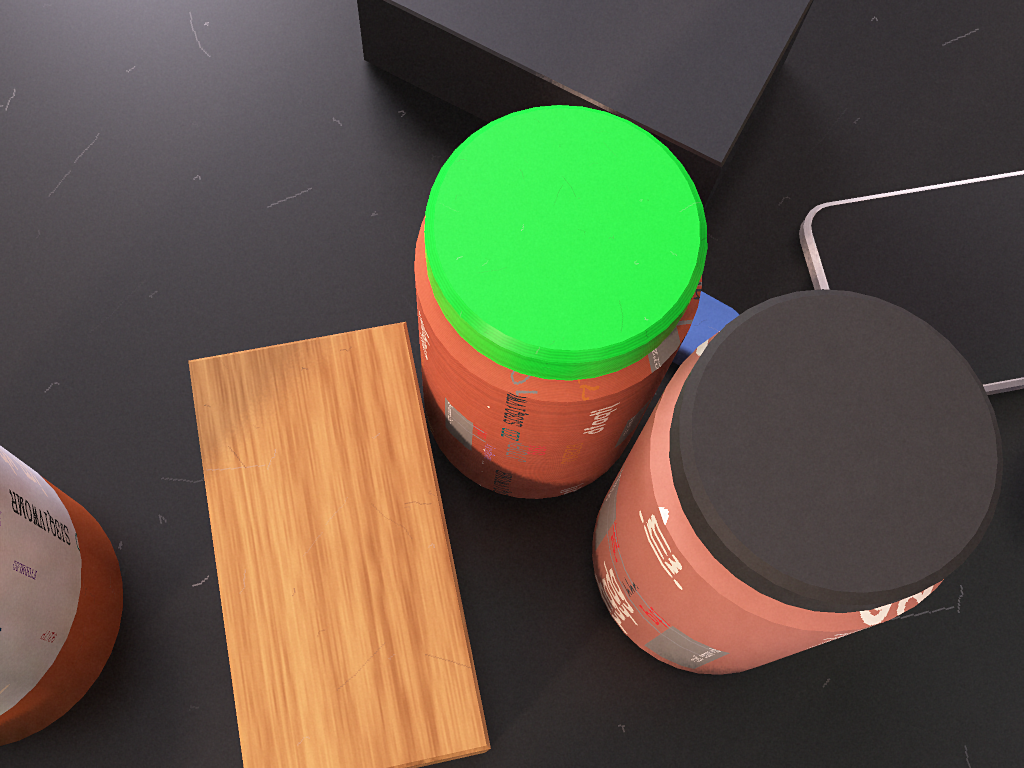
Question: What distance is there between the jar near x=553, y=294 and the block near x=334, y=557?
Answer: 0.093m

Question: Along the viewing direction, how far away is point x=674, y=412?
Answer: 0.235m

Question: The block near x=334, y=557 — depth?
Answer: 0.287m

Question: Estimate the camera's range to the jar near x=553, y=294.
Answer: 0.240m

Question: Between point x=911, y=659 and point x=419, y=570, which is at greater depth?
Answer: Point x=911, y=659

